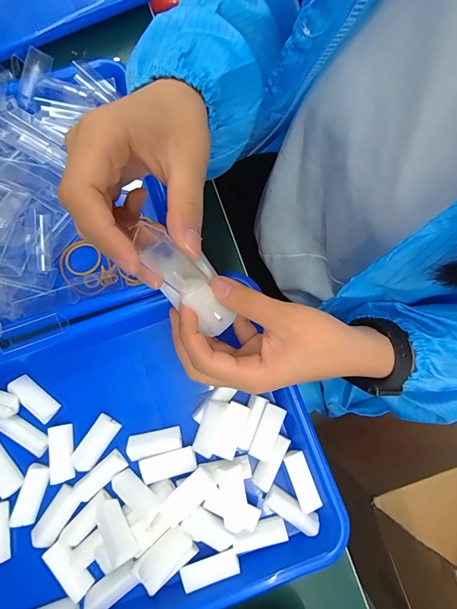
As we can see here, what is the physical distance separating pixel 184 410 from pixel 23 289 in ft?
0.603

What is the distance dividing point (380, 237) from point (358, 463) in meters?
0.507

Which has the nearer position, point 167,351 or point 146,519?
point 146,519

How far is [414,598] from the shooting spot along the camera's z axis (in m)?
0.446

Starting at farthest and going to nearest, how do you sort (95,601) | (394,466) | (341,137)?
(394,466), (95,601), (341,137)

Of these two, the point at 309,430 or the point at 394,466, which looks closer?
the point at 309,430

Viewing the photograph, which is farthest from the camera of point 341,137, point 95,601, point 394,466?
point 394,466

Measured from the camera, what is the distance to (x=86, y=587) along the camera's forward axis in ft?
0.928

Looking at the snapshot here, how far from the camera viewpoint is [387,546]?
0.497 m

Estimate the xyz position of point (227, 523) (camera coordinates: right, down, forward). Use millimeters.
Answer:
(-1, 174, 278)

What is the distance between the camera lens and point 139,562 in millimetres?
277

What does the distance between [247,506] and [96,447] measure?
13.8cm

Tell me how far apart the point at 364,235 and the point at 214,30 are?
0.180 metres

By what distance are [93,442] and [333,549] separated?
0.703 ft

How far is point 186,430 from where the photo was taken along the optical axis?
0.306m

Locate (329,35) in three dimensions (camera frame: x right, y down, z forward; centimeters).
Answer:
(6.4, -17.1, 22.2)

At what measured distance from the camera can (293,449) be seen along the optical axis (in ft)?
0.988

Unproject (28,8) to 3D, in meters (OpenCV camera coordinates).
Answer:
(-0.280, -0.416, 0.490)

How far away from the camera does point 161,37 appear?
23.7cm

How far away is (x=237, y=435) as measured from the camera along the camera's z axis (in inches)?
11.69

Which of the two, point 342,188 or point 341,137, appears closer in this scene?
point 341,137

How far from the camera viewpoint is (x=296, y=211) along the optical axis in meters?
0.366

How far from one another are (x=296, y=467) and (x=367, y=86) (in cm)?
28.2
